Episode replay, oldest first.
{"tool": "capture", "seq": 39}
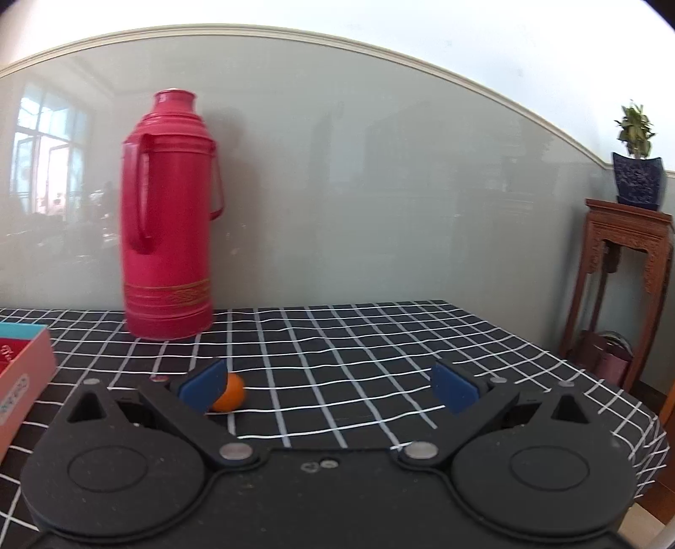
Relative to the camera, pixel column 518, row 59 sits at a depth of 0.632 m.
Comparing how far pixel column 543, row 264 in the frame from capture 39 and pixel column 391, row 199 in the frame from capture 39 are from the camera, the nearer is pixel column 391, row 199 in the frame from capture 39.
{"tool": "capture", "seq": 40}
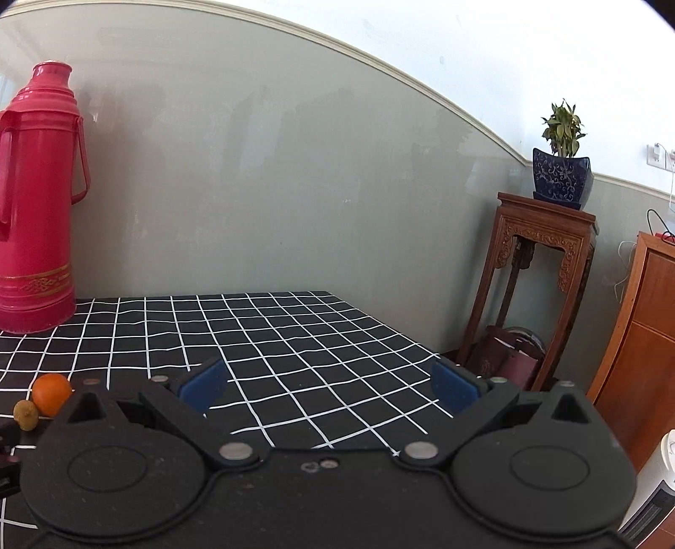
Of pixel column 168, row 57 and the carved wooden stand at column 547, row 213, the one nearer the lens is pixel column 168, row 57.
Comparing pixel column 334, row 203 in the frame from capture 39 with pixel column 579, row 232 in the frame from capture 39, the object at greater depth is pixel column 579, row 232 in the frame from capture 39.
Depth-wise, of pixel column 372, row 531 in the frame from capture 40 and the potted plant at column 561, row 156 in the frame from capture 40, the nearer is pixel column 372, row 531 in the frame from capture 40.
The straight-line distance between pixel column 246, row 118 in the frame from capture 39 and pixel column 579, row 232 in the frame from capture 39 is 1.114 m.
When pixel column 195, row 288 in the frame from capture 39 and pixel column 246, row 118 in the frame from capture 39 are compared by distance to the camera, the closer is pixel column 195, row 288 in the frame from capture 39.
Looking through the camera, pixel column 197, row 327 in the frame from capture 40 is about 0.403 m away.
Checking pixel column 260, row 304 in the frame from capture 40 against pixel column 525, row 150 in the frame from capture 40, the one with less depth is pixel column 260, row 304 in the frame from capture 40.
